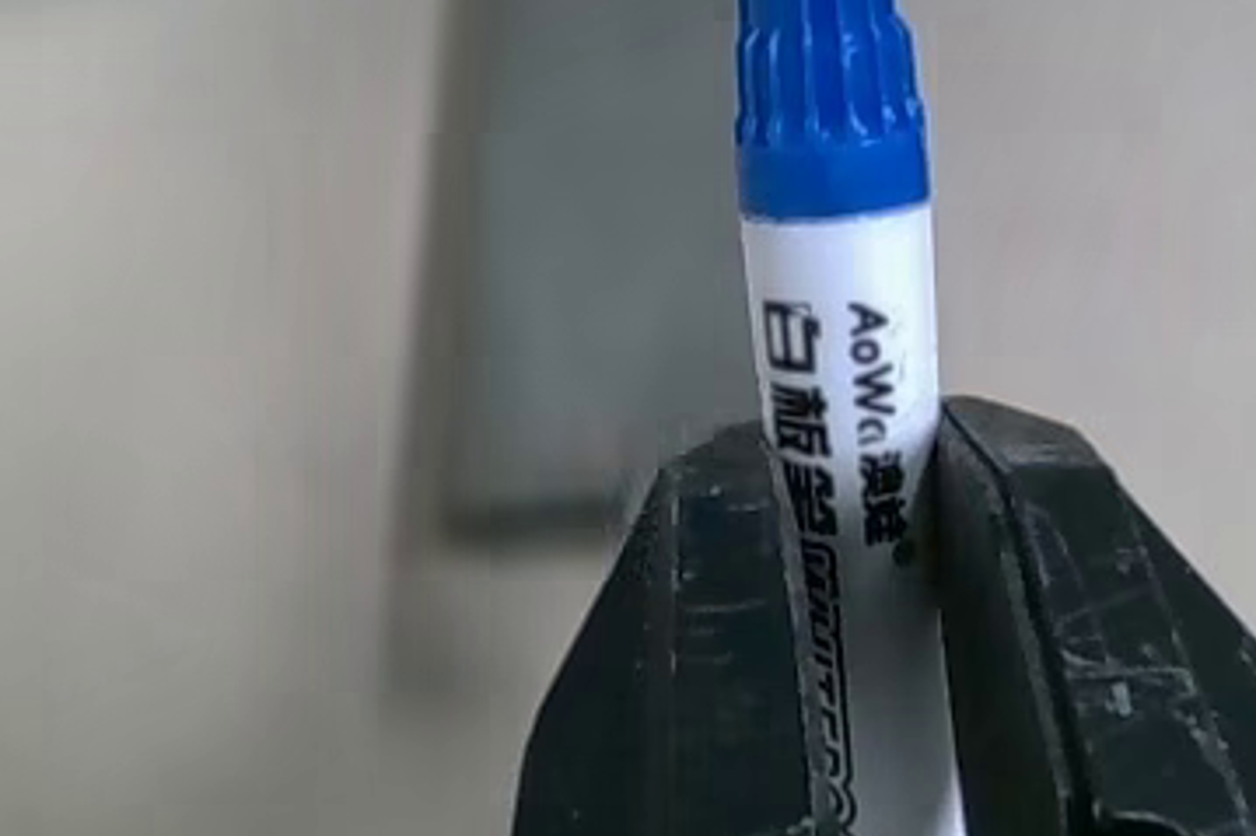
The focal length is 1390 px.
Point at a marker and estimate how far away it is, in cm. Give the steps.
Location: (834, 162)
Edge pixels: (764, 408), (938, 397)
Size in pixels = sqrt((938 - 764)**2 + (408 - 397)**2) = 174 px
Real size ~ 1.2 cm
Depth = focal length * real size / size in pixels = 1390 * 1.2 / 174 = 9.6 cm
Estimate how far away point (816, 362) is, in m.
0.093
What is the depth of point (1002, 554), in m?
0.077
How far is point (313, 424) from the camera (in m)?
0.213
